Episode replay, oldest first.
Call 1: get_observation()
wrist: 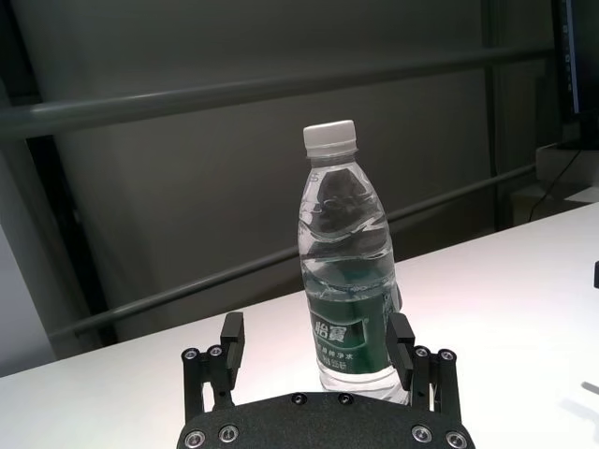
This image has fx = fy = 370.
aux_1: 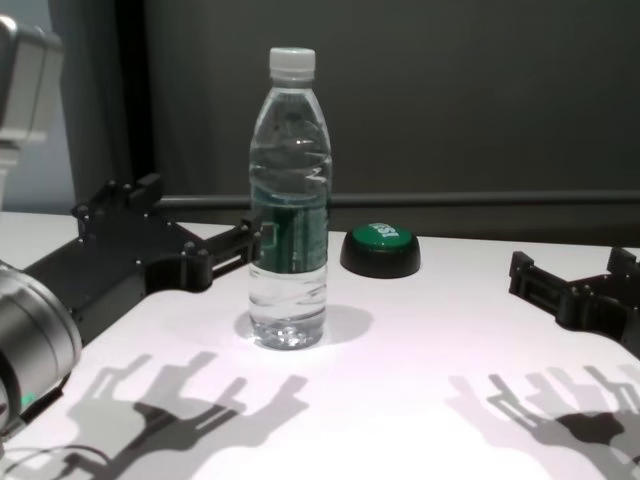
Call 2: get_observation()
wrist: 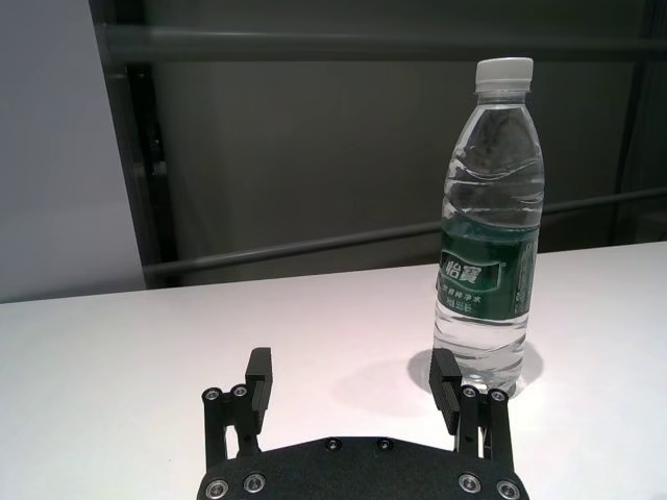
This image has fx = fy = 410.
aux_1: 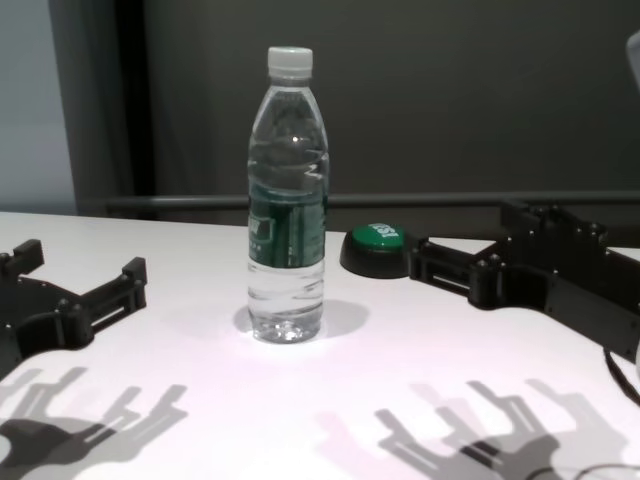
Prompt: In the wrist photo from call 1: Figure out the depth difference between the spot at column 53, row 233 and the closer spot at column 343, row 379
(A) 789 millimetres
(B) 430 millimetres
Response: B

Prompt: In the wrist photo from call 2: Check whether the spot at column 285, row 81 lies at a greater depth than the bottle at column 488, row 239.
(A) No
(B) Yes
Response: B

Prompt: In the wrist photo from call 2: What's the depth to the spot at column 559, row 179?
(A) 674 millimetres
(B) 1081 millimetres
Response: B

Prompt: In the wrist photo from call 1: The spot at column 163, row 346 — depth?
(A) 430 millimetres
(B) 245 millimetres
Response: A

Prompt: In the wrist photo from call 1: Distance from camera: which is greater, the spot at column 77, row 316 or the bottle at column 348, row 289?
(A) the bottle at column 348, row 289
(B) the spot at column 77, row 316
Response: B

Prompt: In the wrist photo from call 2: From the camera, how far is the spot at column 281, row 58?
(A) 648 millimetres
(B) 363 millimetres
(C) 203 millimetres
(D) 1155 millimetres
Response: A

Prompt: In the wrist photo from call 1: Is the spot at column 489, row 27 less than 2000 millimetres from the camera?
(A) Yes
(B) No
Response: A

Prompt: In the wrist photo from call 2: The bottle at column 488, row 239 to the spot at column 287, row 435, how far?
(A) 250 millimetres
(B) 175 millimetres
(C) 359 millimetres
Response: B

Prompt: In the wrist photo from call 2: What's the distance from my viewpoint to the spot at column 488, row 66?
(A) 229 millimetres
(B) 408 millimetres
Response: A

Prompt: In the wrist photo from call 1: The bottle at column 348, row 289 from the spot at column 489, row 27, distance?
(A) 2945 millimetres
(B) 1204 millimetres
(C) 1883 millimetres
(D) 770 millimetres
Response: B

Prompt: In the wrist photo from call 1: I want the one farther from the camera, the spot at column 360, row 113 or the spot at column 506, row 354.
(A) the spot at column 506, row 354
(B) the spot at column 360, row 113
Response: B

